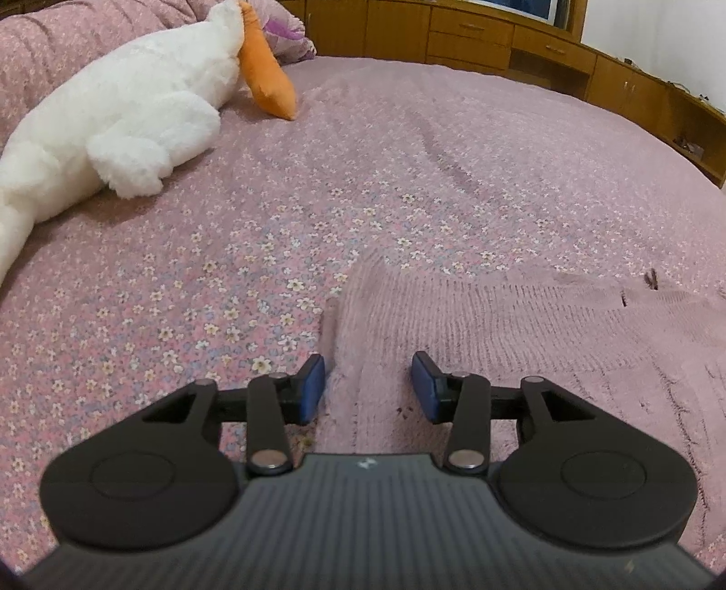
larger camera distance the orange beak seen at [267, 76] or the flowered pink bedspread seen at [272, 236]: The orange beak
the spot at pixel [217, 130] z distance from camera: 37.4cm
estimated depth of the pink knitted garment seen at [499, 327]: 18.5cm
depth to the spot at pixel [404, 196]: 32.2cm
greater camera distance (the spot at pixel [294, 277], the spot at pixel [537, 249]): The spot at pixel [537, 249]
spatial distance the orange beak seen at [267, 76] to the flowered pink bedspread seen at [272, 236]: 38.2cm
